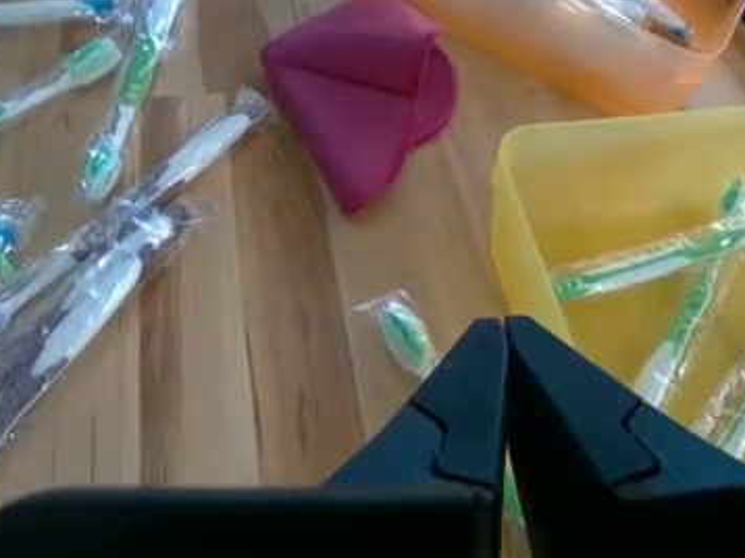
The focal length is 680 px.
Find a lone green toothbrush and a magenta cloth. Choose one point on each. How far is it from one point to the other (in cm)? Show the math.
Lone green toothbrush: pixel (396, 336), depth ≈ 29.1 cm
Magenta cloth: pixel (363, 109), depth ≈ 36.6 cm
Difference across the image ≈ 11.3 cm
Depth difference = 36.6 - 29.1 = 7.5 cm
Total distance = √(difference across the image² + depth difference²) = √(11.3² + 7.5²) = 13.6 cm
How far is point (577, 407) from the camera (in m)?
0.072
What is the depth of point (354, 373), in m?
0.293
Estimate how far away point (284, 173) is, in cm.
34.8
